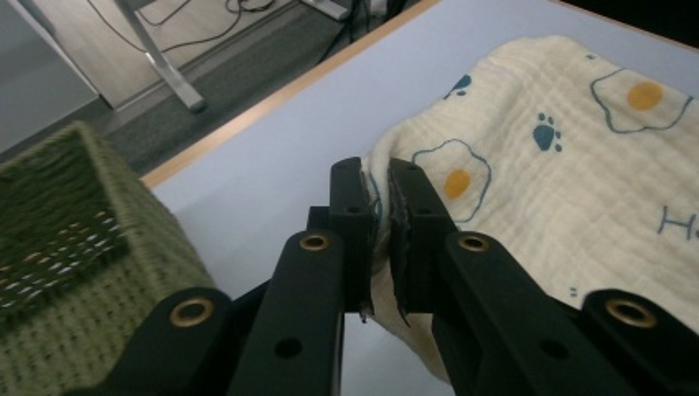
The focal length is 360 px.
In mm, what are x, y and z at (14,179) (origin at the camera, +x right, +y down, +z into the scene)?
(-217, -12, 229)

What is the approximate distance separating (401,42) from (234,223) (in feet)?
0.929

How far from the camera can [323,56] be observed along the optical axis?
145.2cm

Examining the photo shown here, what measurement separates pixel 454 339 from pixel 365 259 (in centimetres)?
2.6

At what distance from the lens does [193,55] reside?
157.1 centimetres

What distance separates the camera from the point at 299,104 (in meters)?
0.387

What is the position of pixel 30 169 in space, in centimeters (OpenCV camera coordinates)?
(-20.8, -1.9, 23.1)

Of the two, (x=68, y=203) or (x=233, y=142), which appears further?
(x=233, y=142)

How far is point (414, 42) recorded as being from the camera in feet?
1.374

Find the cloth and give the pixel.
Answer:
[511, 155]

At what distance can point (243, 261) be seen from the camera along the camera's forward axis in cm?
29.5

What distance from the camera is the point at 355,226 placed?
0.277 feet

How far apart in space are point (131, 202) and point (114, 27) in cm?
209.0

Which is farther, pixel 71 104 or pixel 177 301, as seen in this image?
pixel 71 104

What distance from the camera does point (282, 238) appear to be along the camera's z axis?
0.303 m

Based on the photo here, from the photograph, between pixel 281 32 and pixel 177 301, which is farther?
pixel 281 32

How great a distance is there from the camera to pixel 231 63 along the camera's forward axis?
4.943 ft

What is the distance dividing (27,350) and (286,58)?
139.8cm
